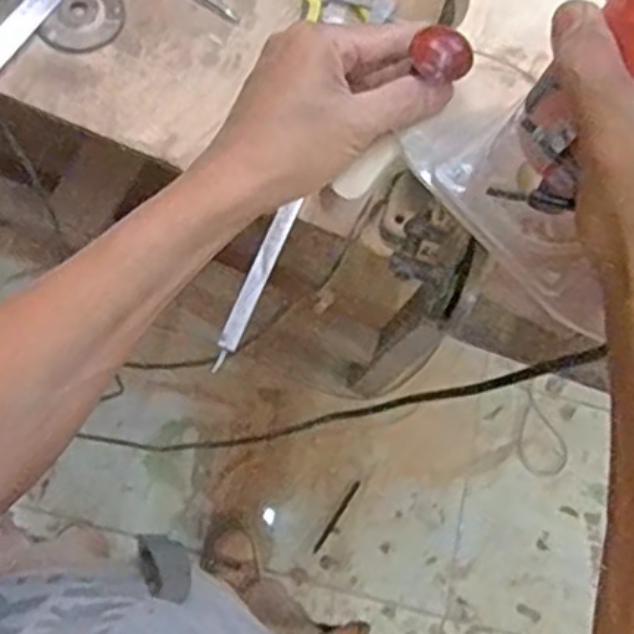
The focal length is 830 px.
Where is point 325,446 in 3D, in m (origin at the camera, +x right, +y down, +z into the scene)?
(0.009, 0.217, 1.430)

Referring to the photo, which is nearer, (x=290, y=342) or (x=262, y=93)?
(x=262, y=93)

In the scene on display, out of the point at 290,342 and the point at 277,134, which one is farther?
the point at 290,342

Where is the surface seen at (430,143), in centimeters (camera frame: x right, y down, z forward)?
(5.9, -9.3, 44.3)

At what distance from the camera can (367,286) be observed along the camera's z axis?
137.7cm

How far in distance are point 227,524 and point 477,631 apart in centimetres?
42.6

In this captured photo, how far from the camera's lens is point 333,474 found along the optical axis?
1.408 m

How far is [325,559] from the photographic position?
136.7 cm

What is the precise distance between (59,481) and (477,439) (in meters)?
0.695

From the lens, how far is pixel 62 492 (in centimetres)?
131.2

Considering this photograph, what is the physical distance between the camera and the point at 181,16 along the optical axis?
0.802m

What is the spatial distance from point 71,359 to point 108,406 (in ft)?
3.428

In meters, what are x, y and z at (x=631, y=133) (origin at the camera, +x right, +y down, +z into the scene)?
(0.113, -0.067, 0.309)

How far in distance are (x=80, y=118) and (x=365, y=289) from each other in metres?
0.703

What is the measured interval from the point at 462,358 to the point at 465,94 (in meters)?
1.100

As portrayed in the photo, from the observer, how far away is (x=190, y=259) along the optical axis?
398 mm

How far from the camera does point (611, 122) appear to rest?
0.309 m

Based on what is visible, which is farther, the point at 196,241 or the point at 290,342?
the point at 290,342

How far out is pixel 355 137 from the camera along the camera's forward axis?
1.356ft

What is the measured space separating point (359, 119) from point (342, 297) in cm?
98.1

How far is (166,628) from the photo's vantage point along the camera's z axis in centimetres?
40.3
